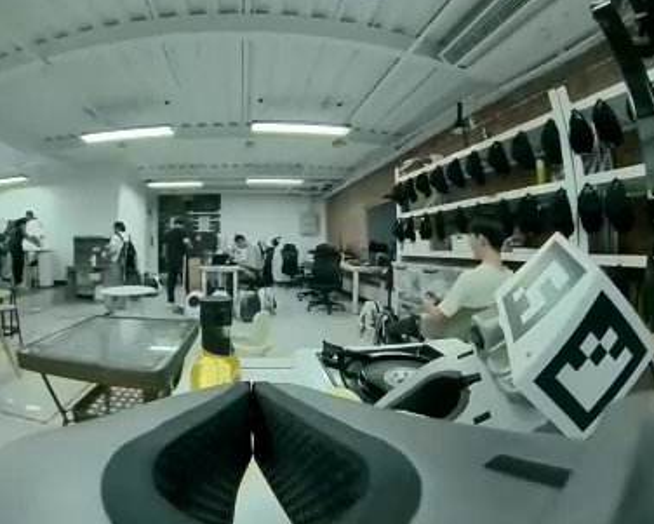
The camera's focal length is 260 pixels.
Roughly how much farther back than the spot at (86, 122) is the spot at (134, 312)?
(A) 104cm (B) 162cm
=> A
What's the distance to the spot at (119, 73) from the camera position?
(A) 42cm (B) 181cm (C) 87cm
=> B
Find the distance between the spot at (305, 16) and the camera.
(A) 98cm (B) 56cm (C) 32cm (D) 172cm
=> D
